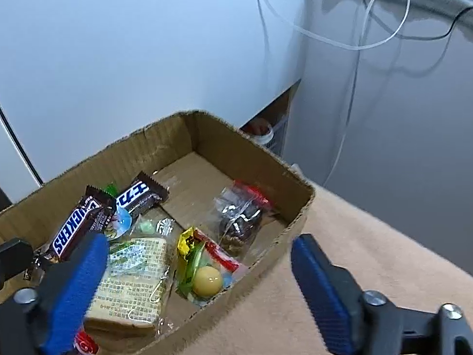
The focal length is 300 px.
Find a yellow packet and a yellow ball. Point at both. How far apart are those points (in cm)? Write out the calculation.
Yellow packet: at (189, 248), depth ≈ 23.5 cm
Yellow ball: at (208, 279), depth ≈ 21.9 cm
Offset across the image ≈ 2.7 cm
Depth offset = 23.5 − 21.9 = 1.6 cm
Distance = √(offset across the image² + depth offset²) = √(2.7² + 1.6²) = 3.1 cm
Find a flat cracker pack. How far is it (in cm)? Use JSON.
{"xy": [131, 288], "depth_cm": 20.1}
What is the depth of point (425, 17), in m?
0.395
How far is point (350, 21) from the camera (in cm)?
52.6
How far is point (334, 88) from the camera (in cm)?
65.1
